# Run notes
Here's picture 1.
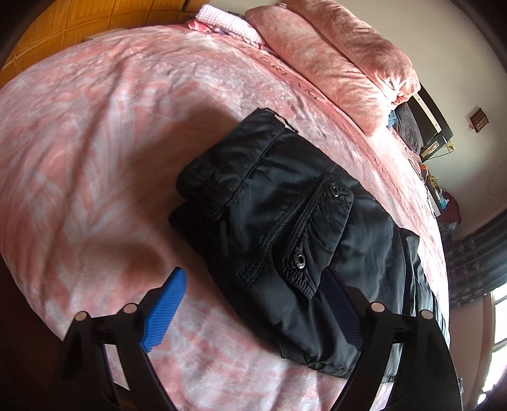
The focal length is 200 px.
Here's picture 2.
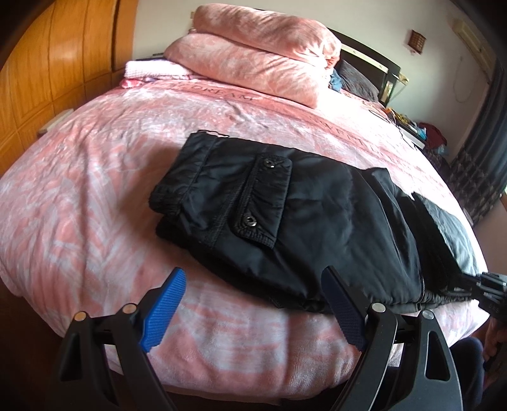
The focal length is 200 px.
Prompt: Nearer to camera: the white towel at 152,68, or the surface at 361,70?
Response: The white towel at 152,68 is the nearer one.

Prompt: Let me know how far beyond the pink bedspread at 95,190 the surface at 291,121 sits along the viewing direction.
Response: The surface at 291,121 is 10.0 inches farther back.

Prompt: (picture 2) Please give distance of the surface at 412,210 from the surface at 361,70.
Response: Around 73.8 inches, point to point.

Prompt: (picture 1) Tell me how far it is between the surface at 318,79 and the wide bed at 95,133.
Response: It comes to 24.2 inches.

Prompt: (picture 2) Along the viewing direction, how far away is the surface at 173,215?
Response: Maybe 6.0 inches.

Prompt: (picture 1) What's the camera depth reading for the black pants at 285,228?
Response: Its depth is about 5.4 inches.

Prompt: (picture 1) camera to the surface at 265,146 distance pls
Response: About 6.3 inches.

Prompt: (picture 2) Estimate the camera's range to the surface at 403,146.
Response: The depth is 27.8 inches.

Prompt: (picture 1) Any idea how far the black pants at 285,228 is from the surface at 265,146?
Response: Looks like 2.9 inches.

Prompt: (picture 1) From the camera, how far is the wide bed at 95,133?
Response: It's about 5.0 inches away.

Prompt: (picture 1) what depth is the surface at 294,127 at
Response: It's roughly 11.2 inches from the lens.

